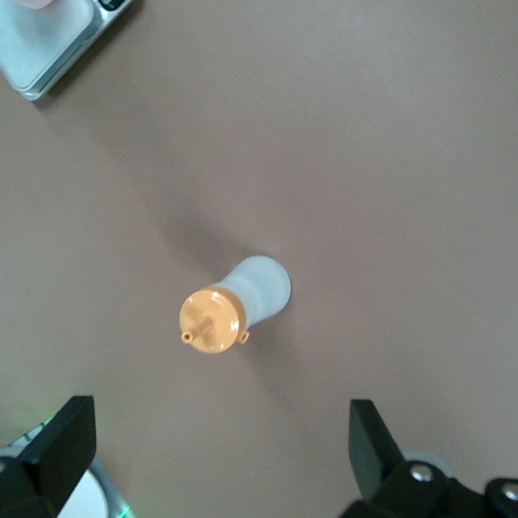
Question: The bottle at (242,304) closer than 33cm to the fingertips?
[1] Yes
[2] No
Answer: [1]

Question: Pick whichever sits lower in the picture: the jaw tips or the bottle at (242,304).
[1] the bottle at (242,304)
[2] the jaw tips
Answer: [2]

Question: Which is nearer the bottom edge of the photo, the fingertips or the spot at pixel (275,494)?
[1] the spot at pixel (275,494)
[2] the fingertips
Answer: [1]

